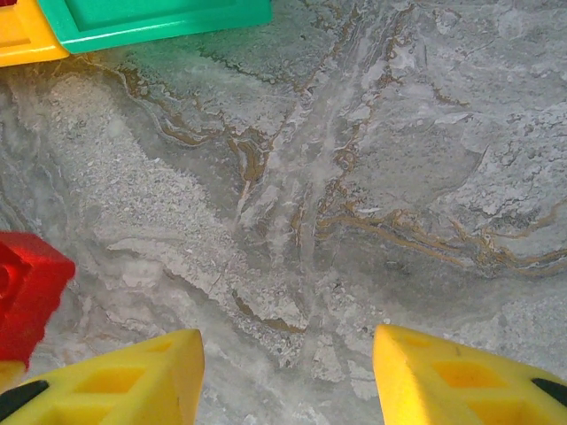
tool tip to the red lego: 0.11 metres
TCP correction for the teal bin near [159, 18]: left by 0.06 metres; up by 0.09 metres
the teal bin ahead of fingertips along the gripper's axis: 0.13 metres
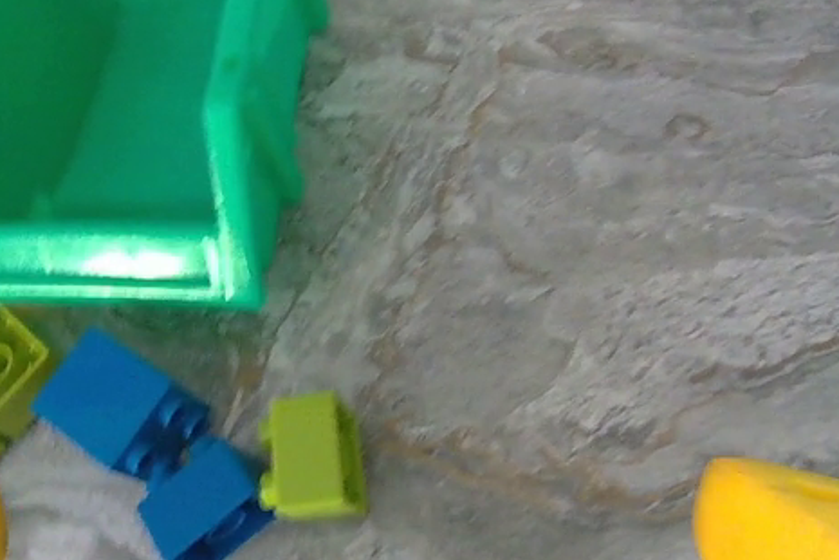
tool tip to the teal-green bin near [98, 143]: 0.25 metres
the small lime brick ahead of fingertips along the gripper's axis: 0.08 metres
